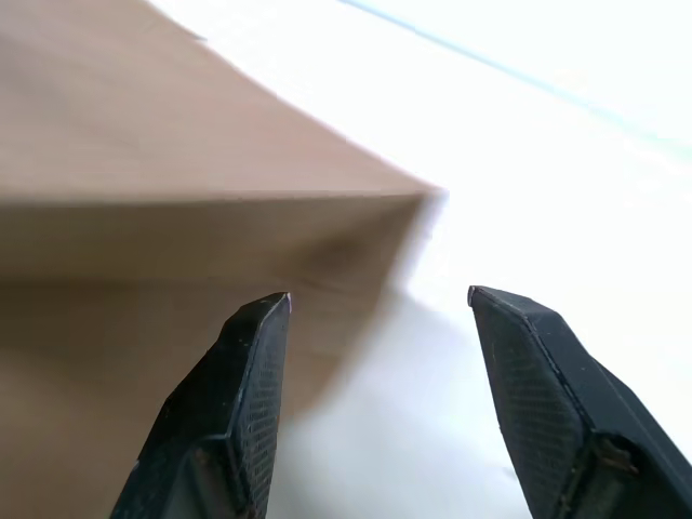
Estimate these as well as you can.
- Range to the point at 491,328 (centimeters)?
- 8.6 centimeters.
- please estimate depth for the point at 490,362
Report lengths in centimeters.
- 8.7 centimeters.
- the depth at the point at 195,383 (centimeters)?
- 6.6 centimeters.
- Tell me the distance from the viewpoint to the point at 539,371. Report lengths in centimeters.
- 6.7 centimeters.
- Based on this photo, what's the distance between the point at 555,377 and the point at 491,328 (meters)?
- 0.023 meters.
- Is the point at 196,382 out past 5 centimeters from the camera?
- Yes.
